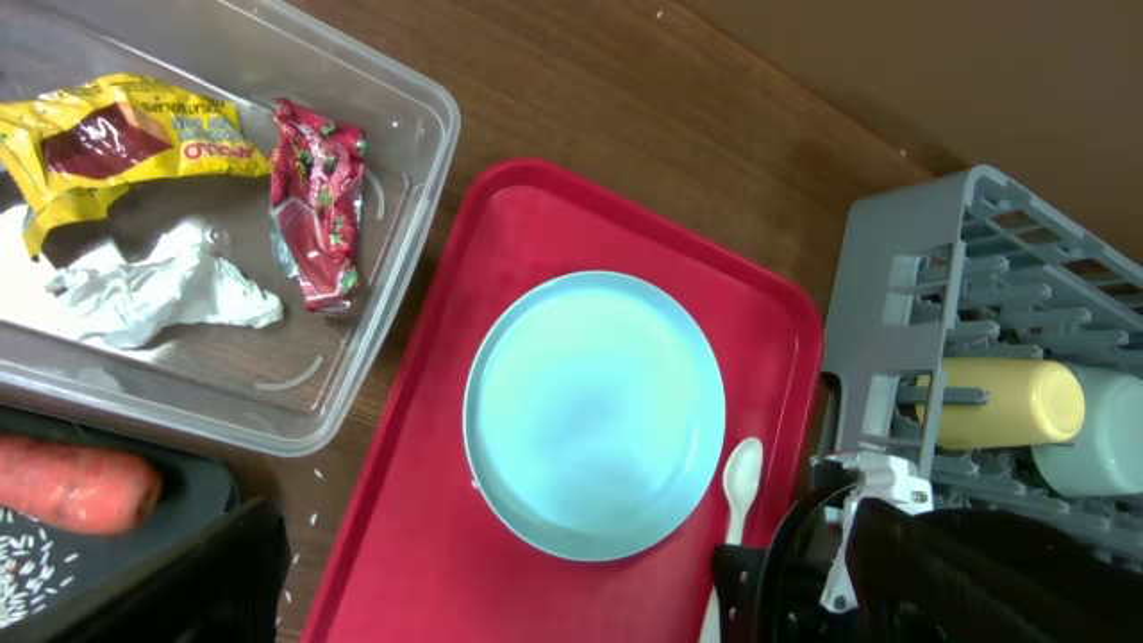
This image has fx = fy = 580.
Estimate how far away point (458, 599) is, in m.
0.348
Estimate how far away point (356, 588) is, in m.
0.328
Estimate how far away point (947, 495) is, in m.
0.481
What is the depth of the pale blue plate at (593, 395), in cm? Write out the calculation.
Real span ~ 18.6 cm
Opposite edges: (594, 272), (594, 559)
Span in the image = 559 - 272 = 287 px
Distance = focal length * real span / span in the image = 580 * 18.6 / 287 = 37.6 cm
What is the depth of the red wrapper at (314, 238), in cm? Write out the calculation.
Real span ~ 10.9 cm
Opposite edges: (312, 309), (320, 114)
Span in the image = sqrt((320 - 312)**2 + (309 - 114)**2) = 195 px
Distance = focal length * real span / span in the image = 580 * 10.9 / 195 = 32.4 cm
